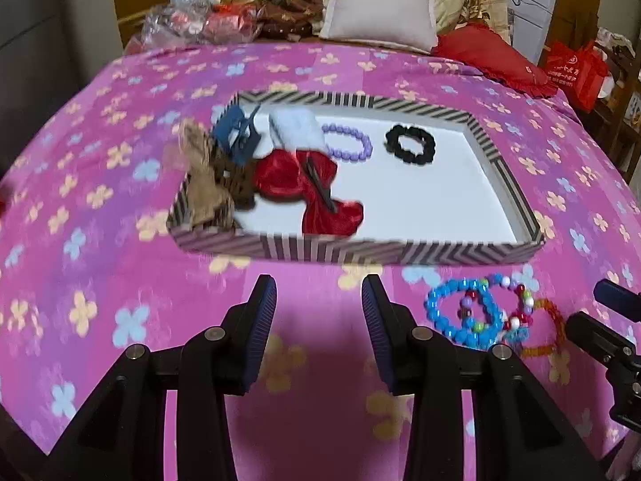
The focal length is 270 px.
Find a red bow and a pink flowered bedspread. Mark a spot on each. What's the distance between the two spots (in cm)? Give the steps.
Red bow: at (281, 176), depth ≈ 23.8 cm
Pink flowered bedspread: at (96, 279), depth ≈ 18.7 cm
Offset across the image ≈ 19.9 cm
Depth offset = 23.8 - 18.7 = 5.1 cm
Total distance = √(offset across the image² + depth offset²) = √(19.9² + 5.1²) = 20.5 cm
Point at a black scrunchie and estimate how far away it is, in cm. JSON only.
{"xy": [420, 134], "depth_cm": 32.1}
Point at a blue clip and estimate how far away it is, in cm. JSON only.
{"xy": [231, 120], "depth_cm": 27.1}
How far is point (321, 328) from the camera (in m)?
0.181
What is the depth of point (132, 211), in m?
0.241
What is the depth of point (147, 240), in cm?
22.0
